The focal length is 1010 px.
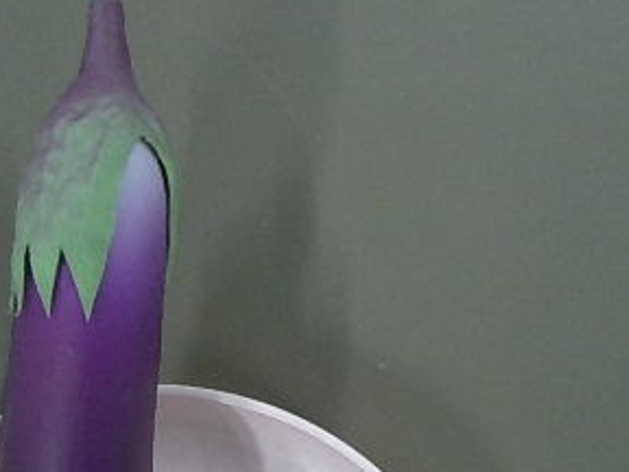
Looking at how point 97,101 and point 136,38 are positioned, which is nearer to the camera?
point 97,101

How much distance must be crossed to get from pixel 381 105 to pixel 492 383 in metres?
0.10

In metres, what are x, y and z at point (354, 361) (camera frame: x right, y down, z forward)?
(0.013, 0.040, 0.318)

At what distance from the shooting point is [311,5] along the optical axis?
0.33 metres

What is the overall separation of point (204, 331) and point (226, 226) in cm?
3.4

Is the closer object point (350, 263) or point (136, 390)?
point (136, 390)

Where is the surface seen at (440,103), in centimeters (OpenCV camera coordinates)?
(4.0, -4.2, 32.7)

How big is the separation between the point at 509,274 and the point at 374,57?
0.08m

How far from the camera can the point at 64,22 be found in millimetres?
326

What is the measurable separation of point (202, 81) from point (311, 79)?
0.112 ft

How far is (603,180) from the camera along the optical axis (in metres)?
0.33

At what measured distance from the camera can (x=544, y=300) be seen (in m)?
0.32

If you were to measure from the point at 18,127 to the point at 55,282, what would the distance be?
0.304 ft

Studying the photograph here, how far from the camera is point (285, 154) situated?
0.32 metres

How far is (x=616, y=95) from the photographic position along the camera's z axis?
1.080 ft

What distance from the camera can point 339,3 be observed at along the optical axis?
1.081ft

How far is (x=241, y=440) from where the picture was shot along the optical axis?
29.9 cm

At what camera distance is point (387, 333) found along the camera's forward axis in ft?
1.05

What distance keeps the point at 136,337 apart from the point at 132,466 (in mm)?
33

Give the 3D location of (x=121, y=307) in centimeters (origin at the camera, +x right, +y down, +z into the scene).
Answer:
(-4.7, 1.7, 25.0)
